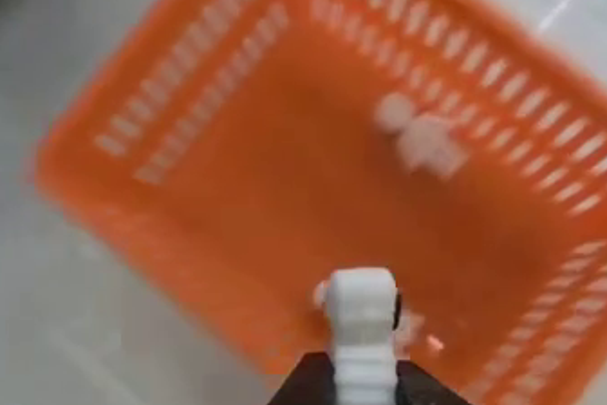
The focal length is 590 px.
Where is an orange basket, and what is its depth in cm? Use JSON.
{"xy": [221, 160], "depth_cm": 21.1}
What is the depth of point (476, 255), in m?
0.205
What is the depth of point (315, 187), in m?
0.210
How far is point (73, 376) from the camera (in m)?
0.212
